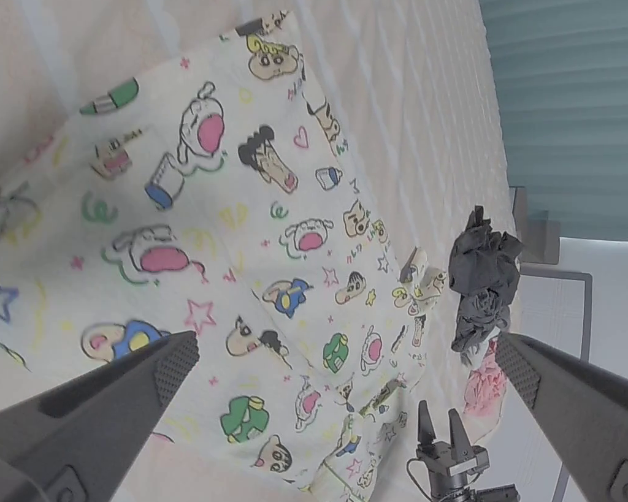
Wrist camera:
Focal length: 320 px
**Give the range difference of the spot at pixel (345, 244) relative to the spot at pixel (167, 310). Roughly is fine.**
The depth of the spot at pixel (345, 244) minus the depth of the spot at pixel (167, 310) comes out to 16 centimetres.

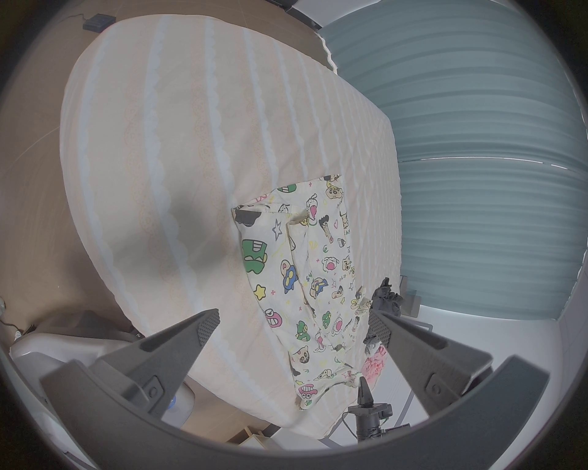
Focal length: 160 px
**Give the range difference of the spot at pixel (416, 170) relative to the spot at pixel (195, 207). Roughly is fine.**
The depth of the spot at pixel (416, 170) minus the depth of the spot at pixel (195, 207) comes out to 97 centimetres.

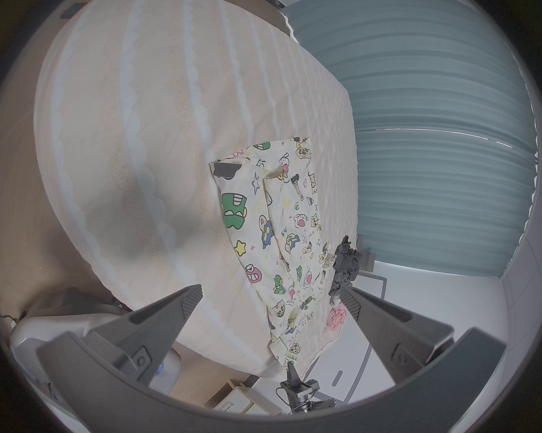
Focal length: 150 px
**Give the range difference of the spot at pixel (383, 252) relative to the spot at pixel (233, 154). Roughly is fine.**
The depth of the spot at pixel (383, 252) minus the depth of the spot at pixel (233, 154) comes out to 148 centimetres.

